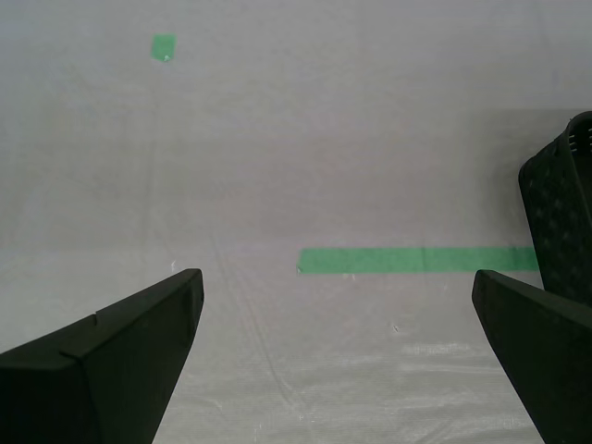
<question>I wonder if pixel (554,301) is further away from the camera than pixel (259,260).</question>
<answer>No.</answer>
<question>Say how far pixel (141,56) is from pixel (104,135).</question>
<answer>Pixel (141,56) and pixel (104,135) sit about 0.077 meters from each other.</answer>
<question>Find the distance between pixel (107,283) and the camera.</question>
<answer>The estimated depth of pixel (107,283) from the camera is 0.252 meters.</answer>
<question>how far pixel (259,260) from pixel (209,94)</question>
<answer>Measured in 3D, the distance from pixel (259,260) to pixel (209,94) is 0.145 meters.</answer>
